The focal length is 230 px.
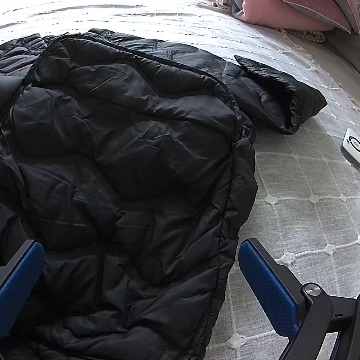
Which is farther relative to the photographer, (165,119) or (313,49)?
(313,49)

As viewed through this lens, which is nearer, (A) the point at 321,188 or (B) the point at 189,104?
(B) the point at 189,104

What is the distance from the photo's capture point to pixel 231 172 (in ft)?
0.713

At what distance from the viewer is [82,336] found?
0.145m

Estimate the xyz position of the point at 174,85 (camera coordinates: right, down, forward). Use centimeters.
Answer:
(-0.3, -9.5, 22.6)

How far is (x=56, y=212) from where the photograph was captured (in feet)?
0.562

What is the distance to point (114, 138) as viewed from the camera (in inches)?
8.20

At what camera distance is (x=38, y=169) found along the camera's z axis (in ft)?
0.567

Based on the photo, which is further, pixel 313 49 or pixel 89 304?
pixel 313 49

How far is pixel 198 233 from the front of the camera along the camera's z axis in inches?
8.18

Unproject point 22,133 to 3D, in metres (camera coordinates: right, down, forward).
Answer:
(-0.138, -0.041, 0.172)

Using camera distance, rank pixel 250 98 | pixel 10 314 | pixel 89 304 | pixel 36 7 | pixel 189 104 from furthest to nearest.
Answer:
1. pixel 36 7
2. pixel 250 98
3. pixel 189 104
4. pixel 89 304
5. pixel 10 314

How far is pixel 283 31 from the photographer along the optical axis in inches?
31.09

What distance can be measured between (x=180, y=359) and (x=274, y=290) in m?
0.118

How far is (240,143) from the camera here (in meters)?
0.221

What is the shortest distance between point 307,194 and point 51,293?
359mm

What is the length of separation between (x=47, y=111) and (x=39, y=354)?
0.219 meters

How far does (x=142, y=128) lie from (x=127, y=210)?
7.6cm

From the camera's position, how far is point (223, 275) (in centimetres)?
18.9

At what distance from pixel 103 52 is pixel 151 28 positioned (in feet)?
1.308

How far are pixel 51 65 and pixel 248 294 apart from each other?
324 millimetres

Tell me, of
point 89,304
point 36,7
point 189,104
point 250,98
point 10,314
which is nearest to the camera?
point 10,314

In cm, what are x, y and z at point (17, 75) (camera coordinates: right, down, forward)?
(-24.0, -16.2, 27.0)
